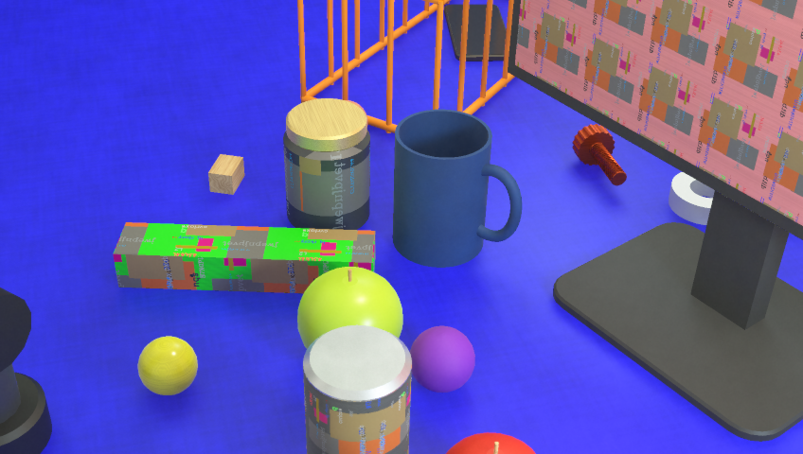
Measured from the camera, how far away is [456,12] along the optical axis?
1.32 meters

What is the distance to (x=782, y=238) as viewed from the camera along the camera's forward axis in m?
0.81

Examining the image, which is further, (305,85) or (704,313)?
(305,85)

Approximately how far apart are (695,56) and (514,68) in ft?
0.67

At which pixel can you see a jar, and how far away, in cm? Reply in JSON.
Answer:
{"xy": [327, 165], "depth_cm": 90.0}

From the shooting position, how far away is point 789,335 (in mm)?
844

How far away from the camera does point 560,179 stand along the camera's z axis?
1036 millimetres

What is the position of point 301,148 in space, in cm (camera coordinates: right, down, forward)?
(-8.4, -6.6, 90.2)

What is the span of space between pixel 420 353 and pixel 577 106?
10.40 inches

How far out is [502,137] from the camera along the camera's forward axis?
3.598 feet

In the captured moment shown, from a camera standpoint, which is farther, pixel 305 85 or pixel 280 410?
pixel 305 85

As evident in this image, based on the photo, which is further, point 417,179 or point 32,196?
point 32,196

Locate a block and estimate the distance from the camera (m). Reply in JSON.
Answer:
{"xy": [226, 174], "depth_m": 0.992}

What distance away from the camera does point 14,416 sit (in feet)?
2.37

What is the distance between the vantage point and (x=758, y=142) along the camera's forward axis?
760mm

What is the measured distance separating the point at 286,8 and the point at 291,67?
0.16m

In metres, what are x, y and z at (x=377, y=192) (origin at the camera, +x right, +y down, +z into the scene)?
(-0.023, -0.032, 1.011)

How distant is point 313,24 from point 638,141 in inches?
22.18

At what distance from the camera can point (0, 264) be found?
35.86 inches
